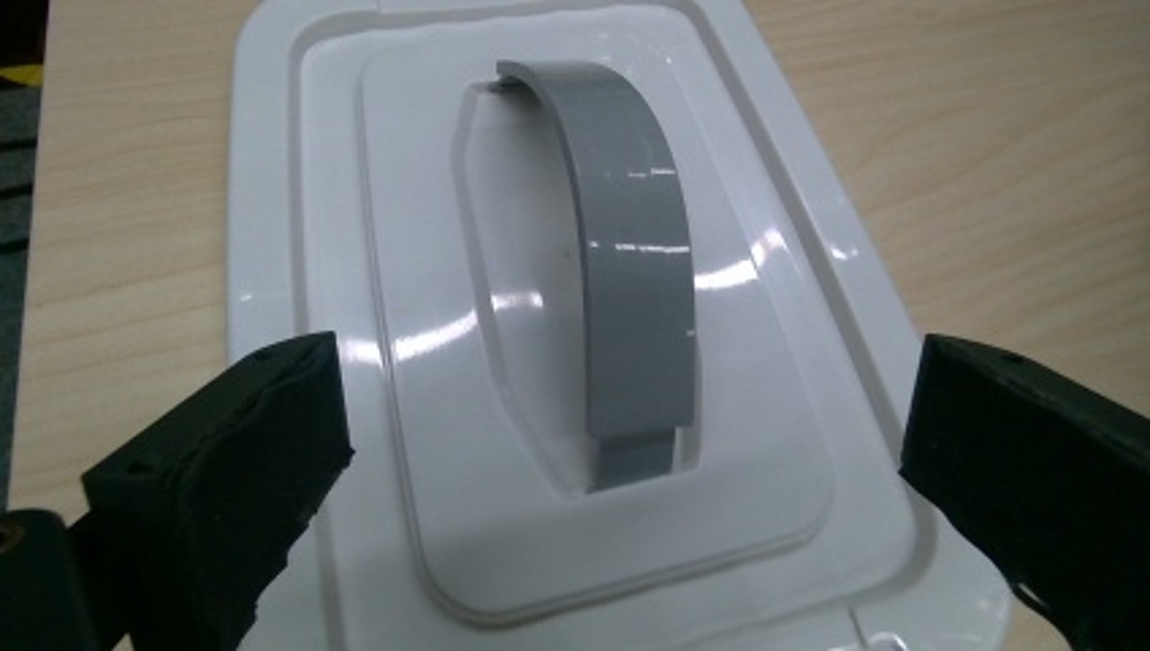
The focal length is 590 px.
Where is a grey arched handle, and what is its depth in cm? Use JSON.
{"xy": [627, 256], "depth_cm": 11.9}
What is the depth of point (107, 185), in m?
0.166
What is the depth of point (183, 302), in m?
0.154
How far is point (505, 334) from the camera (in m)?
0.147
